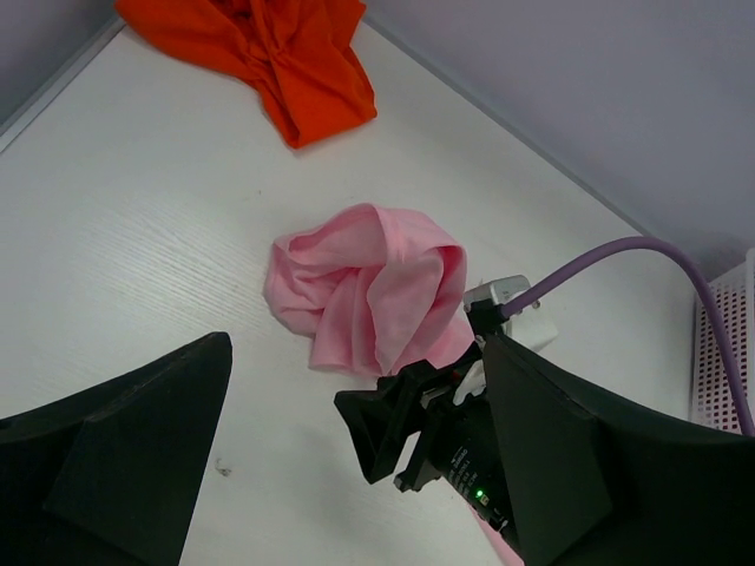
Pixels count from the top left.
> Set the gripper width for the cloth at column 332, row 270: how wide is it? In cm, please. Roughly is fine. Write numbers in words.
eighteen centimetres
> Give me the direct distance from the white basket at column 714, row 412 to the cloth at column 332, row 270. In cm, please. Roughly is fine. Write numbers in words.
fifty-nine centimetres
> Distance of the cloth at column 332, row 270 from the lens? In cm, please. Roughly is fine. Write numbers in words.
forty-four centimetres
